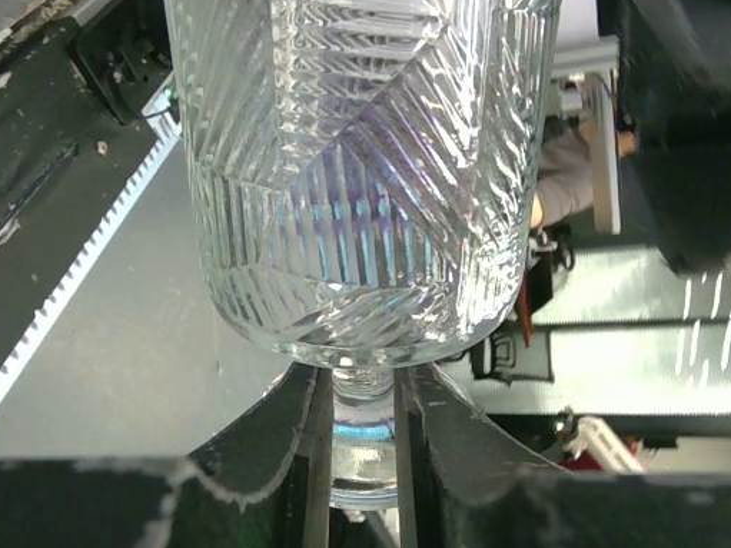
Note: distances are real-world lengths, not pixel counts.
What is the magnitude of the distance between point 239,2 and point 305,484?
0.063 m

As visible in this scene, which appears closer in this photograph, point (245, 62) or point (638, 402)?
point (245, 62)

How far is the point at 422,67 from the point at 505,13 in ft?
0.047

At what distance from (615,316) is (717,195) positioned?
14.245 feet

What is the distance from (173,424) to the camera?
50.7 centimetres

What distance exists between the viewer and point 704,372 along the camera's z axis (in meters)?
3.906

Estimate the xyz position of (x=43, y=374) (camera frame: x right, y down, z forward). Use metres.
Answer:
(-0.202, 0.063, 0.390)

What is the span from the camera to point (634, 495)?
0.108 ft

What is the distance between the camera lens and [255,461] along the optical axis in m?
0.073

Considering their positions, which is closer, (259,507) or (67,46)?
(259,507)

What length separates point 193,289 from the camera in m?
0.544

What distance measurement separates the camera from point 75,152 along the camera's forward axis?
0.422 m

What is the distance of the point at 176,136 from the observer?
538mm

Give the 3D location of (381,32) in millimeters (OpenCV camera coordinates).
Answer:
(2, -32, 81)

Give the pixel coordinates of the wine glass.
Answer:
(365,129)

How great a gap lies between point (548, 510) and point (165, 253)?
50.8 cm

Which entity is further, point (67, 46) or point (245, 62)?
point (67, 46)

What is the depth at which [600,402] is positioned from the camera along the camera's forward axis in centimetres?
397.9
